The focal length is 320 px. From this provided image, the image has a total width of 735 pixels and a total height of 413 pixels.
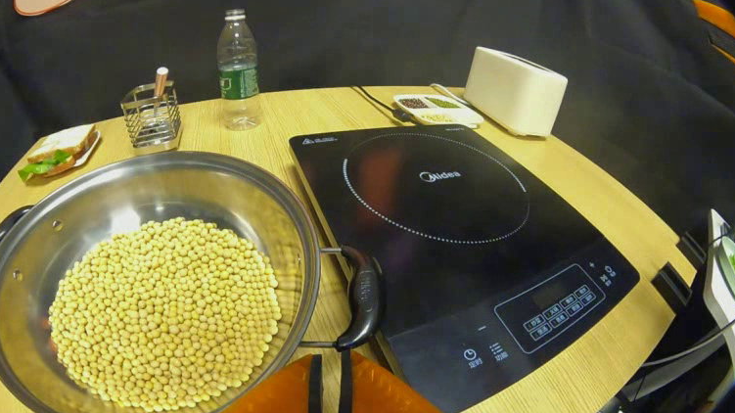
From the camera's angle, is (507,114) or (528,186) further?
(507,114)

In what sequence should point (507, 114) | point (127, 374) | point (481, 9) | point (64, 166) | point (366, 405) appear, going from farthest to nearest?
point (481, 9) → point (507, 114) → point (64, 166) → point (127, 374) → point (366, 405)

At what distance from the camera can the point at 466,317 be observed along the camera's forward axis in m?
0.190

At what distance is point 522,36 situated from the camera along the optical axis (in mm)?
826

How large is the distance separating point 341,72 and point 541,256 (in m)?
0.707

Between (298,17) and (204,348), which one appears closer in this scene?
(204,348)

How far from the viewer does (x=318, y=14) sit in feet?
1.994

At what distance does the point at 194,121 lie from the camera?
0.502m

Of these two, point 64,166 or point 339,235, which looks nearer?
point 339,235

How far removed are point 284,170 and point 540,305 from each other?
1.101 ft

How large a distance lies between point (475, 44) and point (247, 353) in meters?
1.017

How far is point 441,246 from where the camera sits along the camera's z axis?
9.37 inches

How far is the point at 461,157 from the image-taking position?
356 millimetres

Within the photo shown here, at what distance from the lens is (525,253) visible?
0.239 meters

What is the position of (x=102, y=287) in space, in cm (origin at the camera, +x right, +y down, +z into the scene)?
(-21.8, 7.8, 18.3)

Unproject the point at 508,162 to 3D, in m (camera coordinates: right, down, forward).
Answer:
(0.177, -0.060, 0.359)

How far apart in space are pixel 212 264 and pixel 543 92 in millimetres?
586

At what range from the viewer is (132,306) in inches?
7.12

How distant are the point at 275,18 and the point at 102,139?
48.4cm

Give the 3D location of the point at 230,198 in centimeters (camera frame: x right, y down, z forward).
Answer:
(-12.2, -0.9, 26.0)

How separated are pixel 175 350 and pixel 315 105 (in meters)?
0.557

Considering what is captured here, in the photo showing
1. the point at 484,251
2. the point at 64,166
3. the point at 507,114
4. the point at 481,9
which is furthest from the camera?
the point at 481,9

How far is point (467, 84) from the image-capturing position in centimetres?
65.1
